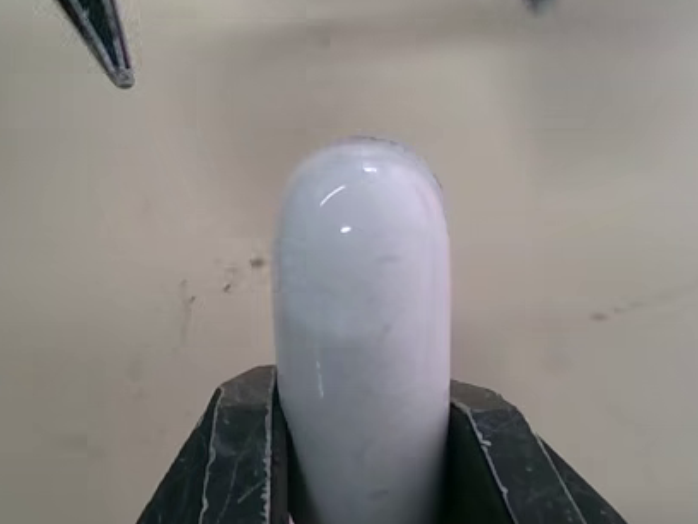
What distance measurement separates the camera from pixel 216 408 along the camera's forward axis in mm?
76

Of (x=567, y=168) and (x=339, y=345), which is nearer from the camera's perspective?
(x=339, y=345)

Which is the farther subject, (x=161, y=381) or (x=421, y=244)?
(x=161, y=381)

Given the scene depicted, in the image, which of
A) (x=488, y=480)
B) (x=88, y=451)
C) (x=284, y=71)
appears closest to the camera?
(x=488, y=480)

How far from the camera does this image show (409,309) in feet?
0.237

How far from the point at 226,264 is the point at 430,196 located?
8.5 centimetres

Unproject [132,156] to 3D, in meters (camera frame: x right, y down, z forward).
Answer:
(-0.053, -0.025, 0.163)

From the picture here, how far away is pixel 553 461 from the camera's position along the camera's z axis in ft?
0.230

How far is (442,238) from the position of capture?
0.078 m

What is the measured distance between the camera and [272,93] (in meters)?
0.170

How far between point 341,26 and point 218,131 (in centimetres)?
4.2

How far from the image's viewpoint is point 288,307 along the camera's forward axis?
0.243ft

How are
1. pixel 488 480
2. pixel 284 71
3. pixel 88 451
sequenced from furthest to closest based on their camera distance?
pixel 284 71 > pixel 88 451 > pixel 488 480

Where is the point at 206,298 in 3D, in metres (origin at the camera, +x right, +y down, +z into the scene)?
(-0.033, 0.009, 0.151)

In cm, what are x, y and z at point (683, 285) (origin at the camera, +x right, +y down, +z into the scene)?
(7.4, 0.5, 15.1)

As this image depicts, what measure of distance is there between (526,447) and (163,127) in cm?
12.6

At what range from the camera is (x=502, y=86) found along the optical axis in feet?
0.553

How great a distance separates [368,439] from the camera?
72mm

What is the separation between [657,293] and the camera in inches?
5.93

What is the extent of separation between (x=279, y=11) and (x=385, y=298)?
0.422 ft
